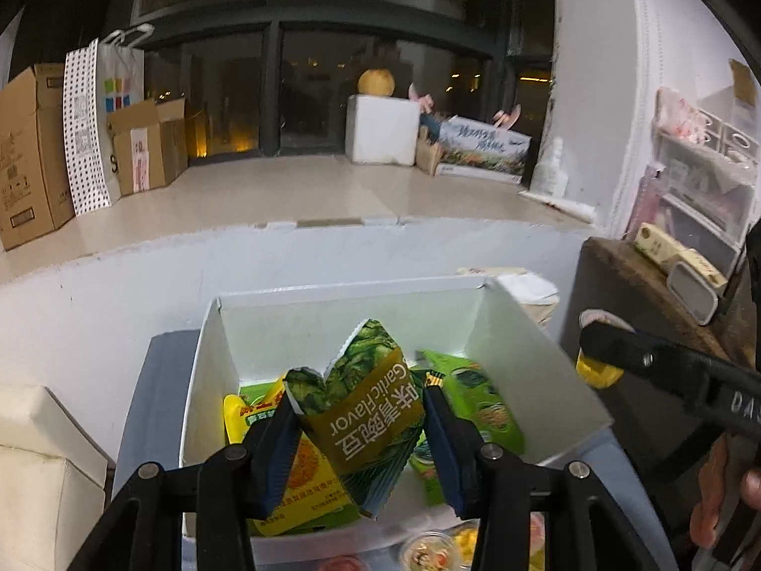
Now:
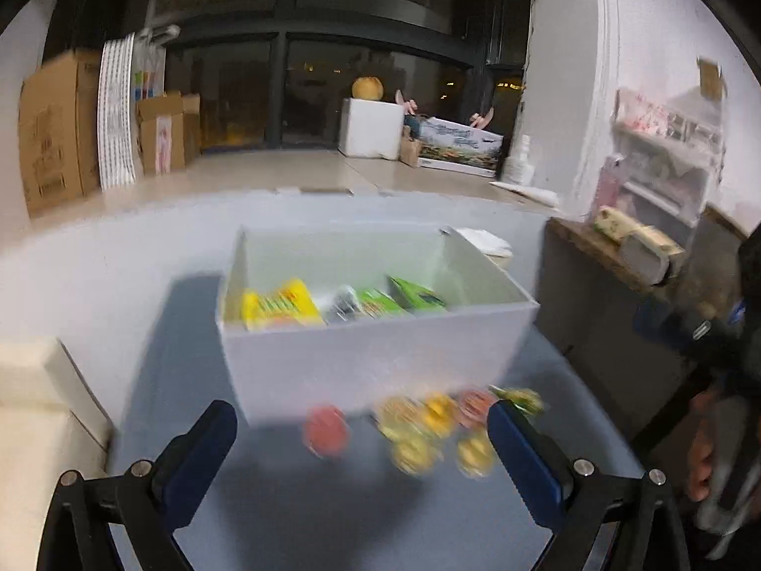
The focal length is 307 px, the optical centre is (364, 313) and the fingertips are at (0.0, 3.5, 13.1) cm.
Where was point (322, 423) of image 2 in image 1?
out of view
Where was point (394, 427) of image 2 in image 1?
out of view
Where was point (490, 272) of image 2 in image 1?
[548, 351]
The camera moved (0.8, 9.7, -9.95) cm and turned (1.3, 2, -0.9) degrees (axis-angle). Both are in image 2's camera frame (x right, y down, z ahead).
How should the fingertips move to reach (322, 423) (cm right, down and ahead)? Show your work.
Same point in image 1: out of view, so can't triangulate
Depth ≈ 25.2 cm
Right of the camera ≈ -3.6 cm
Down from the camera ≈ 9.5 cm
From the fingertips = (right, down, depth) - fingertips = (-3.6, 9.5, 25.2) - (0.0, 3.5, 13.1) = (-3.6, 6.0, 12.1) cm
Would the fingertips close on that exact spot? no
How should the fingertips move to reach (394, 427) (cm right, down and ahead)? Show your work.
Same point in image 1: out of view, so can't triangulate
Depth ≈ 25.2 cm
Right of the camera ≈ 2.6 cm
Down from the camera ≈ 9.9 cm
From the fingertips = (right, down, depth) - fingertips = (2.6, 9.9, 25.2) - (0.0, 3.5, 13.1) = (2.6, 6.4, 12.1) cm
Would the fingertips close on that exact spot? no
